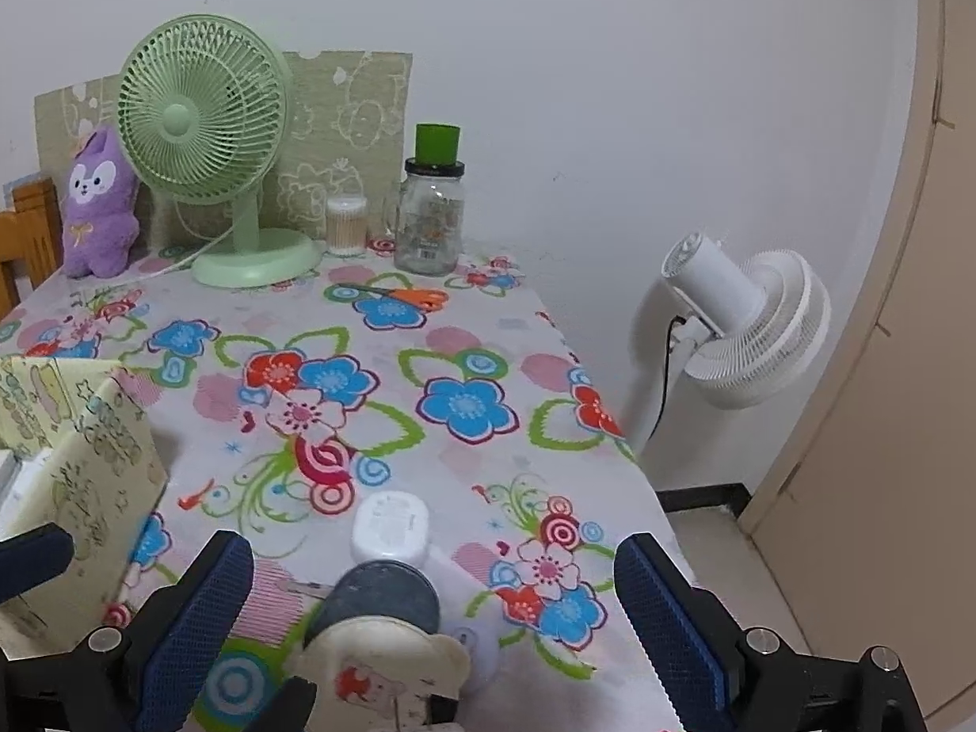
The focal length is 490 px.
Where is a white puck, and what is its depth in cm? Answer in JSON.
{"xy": [390, 526], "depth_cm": 26.6}
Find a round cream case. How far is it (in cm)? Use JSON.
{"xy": [381, 684], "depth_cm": 18.9}
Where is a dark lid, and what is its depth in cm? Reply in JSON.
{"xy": [386, 595], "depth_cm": 21.6}
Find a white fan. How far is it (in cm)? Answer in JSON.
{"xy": [745, 328], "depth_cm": 61.4}
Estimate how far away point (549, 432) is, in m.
0.373
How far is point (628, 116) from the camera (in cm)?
60.6
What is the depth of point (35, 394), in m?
0.240
